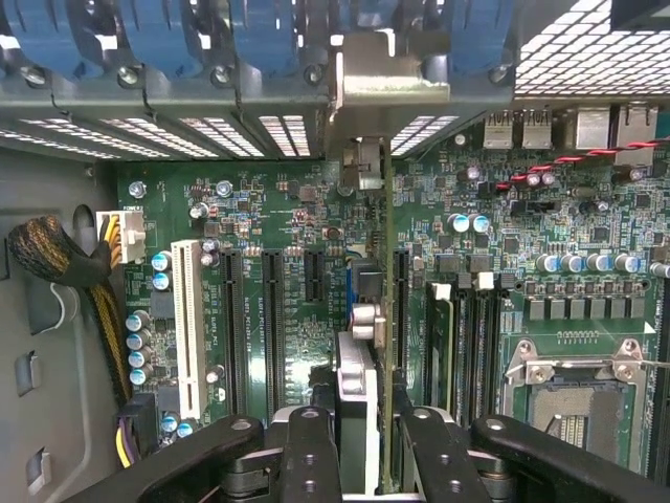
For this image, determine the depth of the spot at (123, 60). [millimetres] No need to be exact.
Around 87 millimeters
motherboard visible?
Yes
